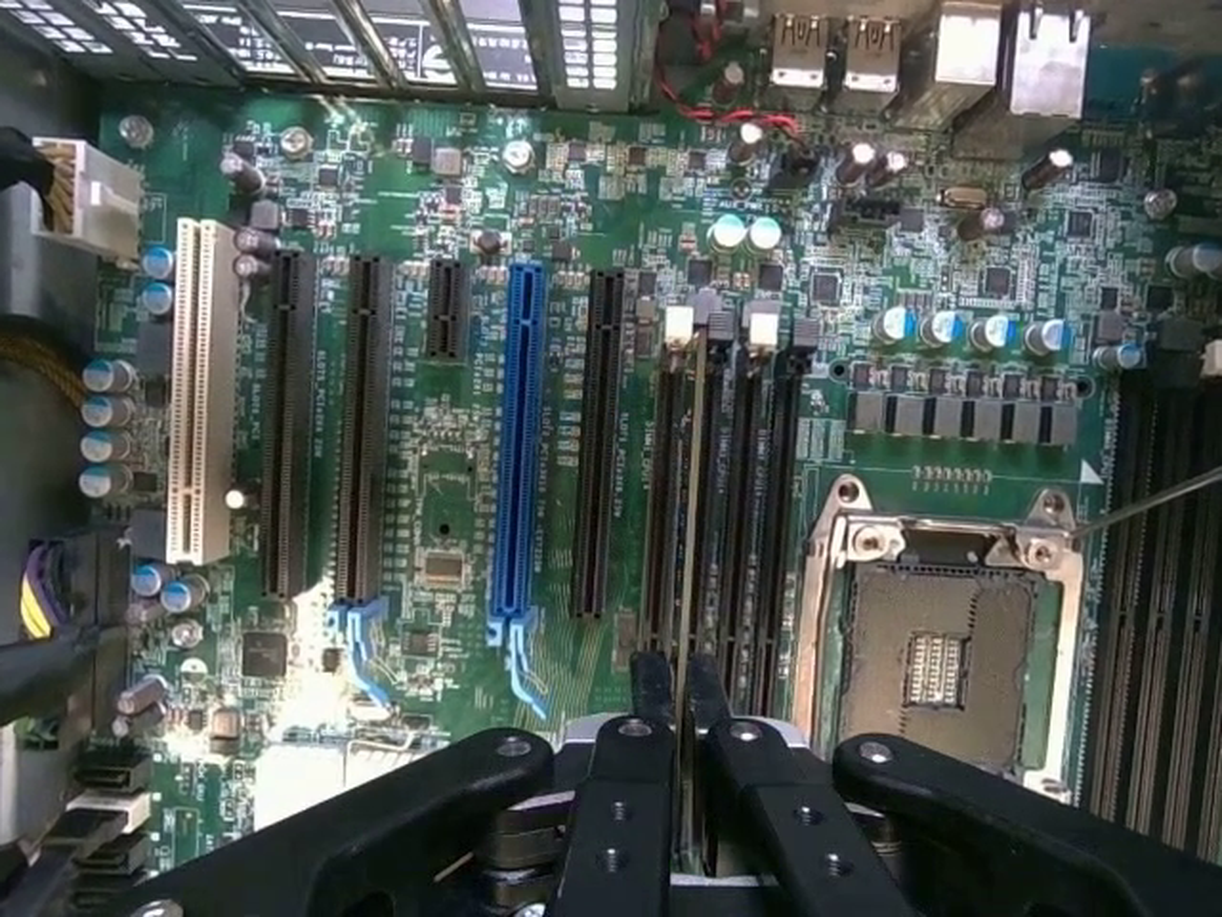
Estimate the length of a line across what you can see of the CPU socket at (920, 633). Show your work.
Actual span ≈ 7.7 cm
Edge pixels: (800, 625), (1077, 645)
Apparent span = √((1077 - 800)² + (645 - 625)²) = 278 px
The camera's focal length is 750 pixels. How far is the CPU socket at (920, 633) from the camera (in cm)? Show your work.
Distance = focal length · actual span / apparent span = 750 · 7.7 / 278 = 20.8 cm
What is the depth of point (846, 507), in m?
0.200
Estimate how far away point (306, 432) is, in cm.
19.5
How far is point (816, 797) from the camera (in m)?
0.090
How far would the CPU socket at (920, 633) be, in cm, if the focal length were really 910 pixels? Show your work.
Distance = focal length · actual span / apparent span = 910 · 7.7 / 278 = 25.2 cm
